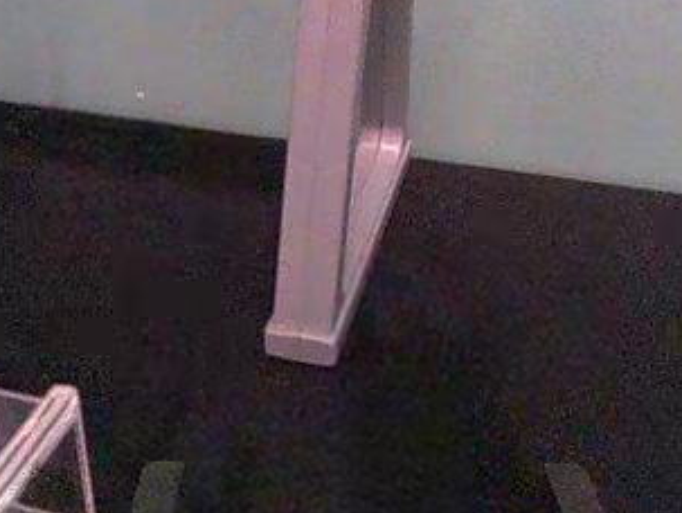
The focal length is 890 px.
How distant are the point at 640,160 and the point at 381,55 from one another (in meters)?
0.143

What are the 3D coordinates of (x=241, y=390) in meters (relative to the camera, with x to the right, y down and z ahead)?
(-0.033, 0.045, 0.299)

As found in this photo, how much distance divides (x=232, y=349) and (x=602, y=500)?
132 millimetres

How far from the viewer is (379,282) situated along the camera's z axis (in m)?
0.359

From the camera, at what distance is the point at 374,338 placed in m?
0.327

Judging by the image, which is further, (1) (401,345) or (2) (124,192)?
(2) (124,192)

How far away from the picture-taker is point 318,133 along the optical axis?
287 mm

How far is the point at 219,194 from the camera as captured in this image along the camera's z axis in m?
0.410

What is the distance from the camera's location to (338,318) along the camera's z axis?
1.049 ft

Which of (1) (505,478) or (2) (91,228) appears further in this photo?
(2) (91,228)

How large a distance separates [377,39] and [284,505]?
0.215 m

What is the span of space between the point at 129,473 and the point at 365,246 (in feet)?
0.454

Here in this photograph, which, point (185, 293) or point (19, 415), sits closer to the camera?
point (19, 415)

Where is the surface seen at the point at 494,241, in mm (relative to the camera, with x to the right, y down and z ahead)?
(67, -7, 389)

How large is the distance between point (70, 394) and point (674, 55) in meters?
0.336

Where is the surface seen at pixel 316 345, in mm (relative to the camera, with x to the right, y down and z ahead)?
(-9, 30, 308)

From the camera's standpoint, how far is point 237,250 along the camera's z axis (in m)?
0.371

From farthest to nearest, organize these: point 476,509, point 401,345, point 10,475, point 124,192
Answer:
point 124,192
point 401,345
point 476,509
point 10,475

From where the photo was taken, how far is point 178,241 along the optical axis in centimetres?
37.3

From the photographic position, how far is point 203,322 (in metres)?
0.328

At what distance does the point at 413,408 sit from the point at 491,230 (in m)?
0.127

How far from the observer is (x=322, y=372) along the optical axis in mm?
310

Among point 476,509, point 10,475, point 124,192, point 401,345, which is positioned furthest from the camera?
point 124,192
